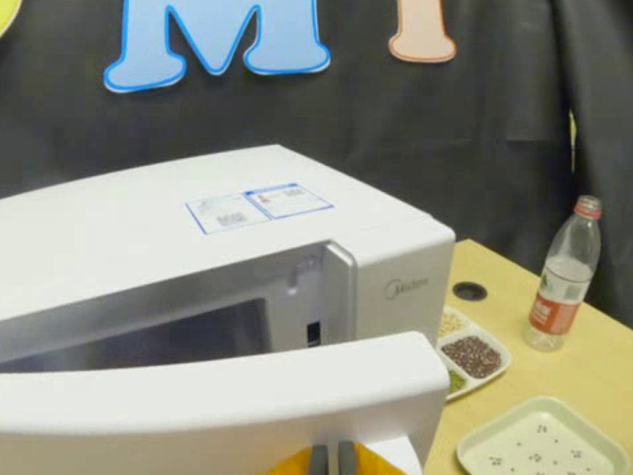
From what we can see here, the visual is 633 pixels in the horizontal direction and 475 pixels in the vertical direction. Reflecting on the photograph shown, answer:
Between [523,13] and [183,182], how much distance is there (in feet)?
2.816

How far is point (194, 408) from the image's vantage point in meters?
0.113

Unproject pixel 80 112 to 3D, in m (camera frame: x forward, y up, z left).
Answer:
(0.489, 0.198, 0.323)

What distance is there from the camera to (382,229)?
24.7 cm

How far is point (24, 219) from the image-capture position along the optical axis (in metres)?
0.280

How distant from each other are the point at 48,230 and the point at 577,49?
3.283ft

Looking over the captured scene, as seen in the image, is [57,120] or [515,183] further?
[515,183]

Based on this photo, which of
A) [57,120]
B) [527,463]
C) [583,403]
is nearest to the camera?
[527,463]

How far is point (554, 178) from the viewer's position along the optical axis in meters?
0.876

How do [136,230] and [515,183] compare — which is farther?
[515,183]

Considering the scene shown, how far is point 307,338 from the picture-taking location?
268 mm

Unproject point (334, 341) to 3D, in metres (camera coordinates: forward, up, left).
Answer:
(0.260, -0.075, -0.011)

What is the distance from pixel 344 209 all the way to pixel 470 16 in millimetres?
742

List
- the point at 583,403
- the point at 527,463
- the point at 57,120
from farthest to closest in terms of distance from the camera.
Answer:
the point at 57,120
the point at 583,403
the point at 527,463

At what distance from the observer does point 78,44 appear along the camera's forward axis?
1.478 ft

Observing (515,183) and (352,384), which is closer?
(352,384)

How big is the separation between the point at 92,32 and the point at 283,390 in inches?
23.02

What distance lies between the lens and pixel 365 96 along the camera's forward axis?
697 mm

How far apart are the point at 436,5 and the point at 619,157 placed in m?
0.519

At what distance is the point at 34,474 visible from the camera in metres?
0.102

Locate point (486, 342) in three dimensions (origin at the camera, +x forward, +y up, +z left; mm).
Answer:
(512, -158, -226)

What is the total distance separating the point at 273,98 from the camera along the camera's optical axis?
0.623 meters

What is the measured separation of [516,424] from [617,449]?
0.128 metres
